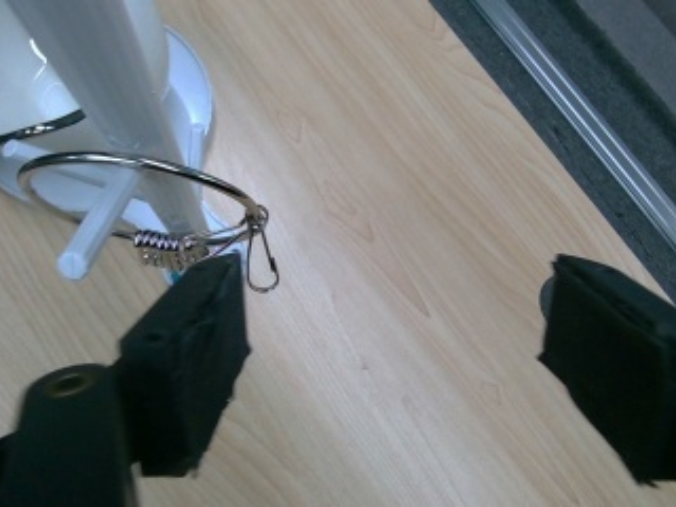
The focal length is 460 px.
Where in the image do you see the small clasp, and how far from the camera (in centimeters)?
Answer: (263, 263), 33.6 cm
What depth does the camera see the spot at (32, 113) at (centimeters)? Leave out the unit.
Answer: 31.8
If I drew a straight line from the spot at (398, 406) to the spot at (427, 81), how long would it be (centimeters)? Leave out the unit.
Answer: 27.1
